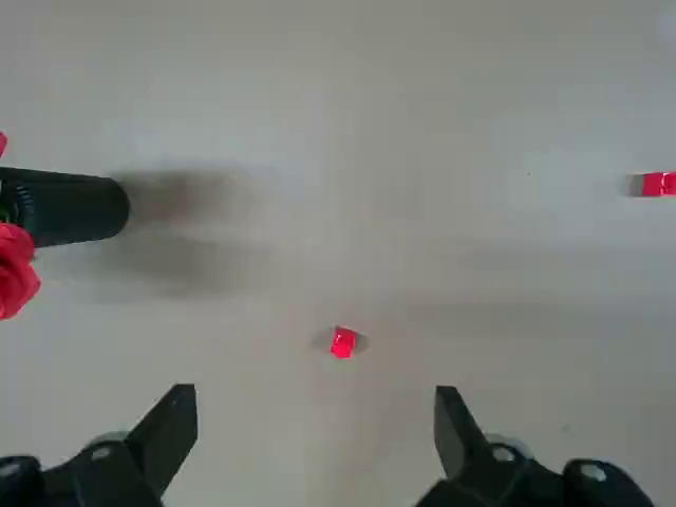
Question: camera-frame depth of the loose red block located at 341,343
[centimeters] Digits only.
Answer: 63.0

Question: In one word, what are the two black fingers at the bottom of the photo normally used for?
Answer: Gripping

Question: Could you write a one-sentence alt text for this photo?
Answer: Two black gripper fingers reach over a pale surface with small red blocks, and a dark cylindrical object with red parts at the left edge.

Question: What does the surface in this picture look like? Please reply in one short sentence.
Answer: It is a plain, smooth, pale grey surface with soft shadows and faint reflections.

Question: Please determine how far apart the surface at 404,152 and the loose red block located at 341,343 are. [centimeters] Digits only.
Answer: 30.2

